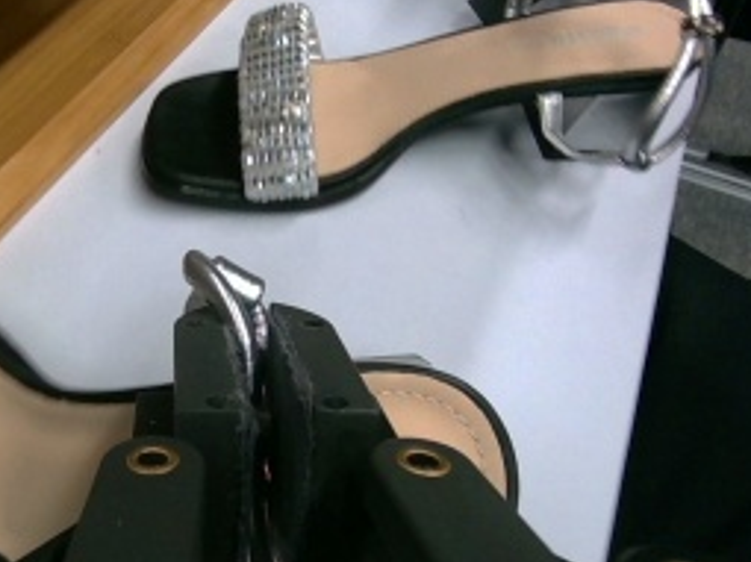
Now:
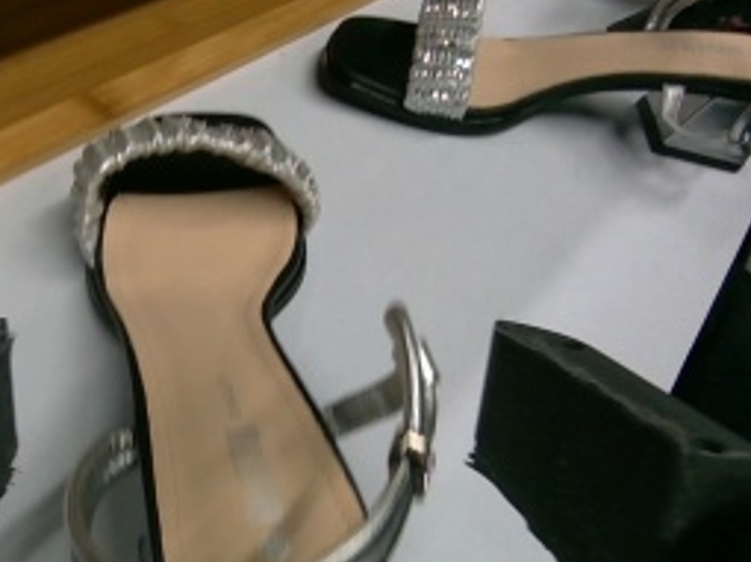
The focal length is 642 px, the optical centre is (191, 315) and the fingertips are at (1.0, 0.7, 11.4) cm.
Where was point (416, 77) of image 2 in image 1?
[251, 165]
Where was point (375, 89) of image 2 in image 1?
[209, 187]
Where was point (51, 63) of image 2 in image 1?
out of view
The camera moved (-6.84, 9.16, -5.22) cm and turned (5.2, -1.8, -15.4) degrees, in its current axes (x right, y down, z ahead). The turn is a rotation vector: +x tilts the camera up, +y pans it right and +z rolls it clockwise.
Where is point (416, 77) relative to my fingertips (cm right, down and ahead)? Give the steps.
In image 1: (251, 165)
Lens distortion: small
Corrected for the turn = (251, 165) rotated by (-5.2, 1.8, 15.4) degrees = (300, 248)
Parallax in y = 248 - 77 = 171 px
Pixels from centre = 248 - 315 = -67 px
Depth = (focal length × move down - pixels from centre × move ahead) / parallax = (642 × 9.16 - (-67) × (-5.22)) / 171 = (5880.72 - 349.74) / 171 = 5530.98 / 171 = 32.3 cm
Right of the camera = (x - centre x) × depth / focal length = (416 - 191) × 32.3 / 642 = 11.3 cm
Down from the camera = (y - centre y) × depth / focal length = (77 - 315) × 32.3 / 642 = -12.0 cm
Offset = (right, down, depth) - fingertips = (11.3, -12.0, 32.3) - (1.0, 0.7, 11.4) = (10.3, -12.7, 20.9) cm
Between the fingers? no
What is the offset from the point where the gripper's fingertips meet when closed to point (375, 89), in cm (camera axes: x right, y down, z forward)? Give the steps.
In image 1: (209, 187)
Lens distortion: small
Corrected for the turn = (209, 187) rotated by (-5.2, 1.8, 15.4) degrees = (254, 258)
Parallax in y = 258 - 89 = 169 px
Pixels from centre = 258 - 315 = -57 px
Depth = (focal length × move down - pixels from centre × move ahead) / parallax = (642 × 9.16 - (-57) × (-5.22)) / 169 = (5880.72 - 297.54) / 169 = 5583.18 / 169 = 33.0 cm
Right of the camera = (x - centre x) × depth / focal length = (375 - 191) × 33.0 / 642 = 9.5 cm
Down from the camera = (y - centre y) × depth / focal length = (89 - 315) × 33.0 / 642 = -11.6 cm
Offset = (right, down, depth) - fingertips = (9.5, -11.6, 33.0) - (1.0, 0.7, 11.4) = (8.5, -12.3, 21.6) cm
Between the fingers? no
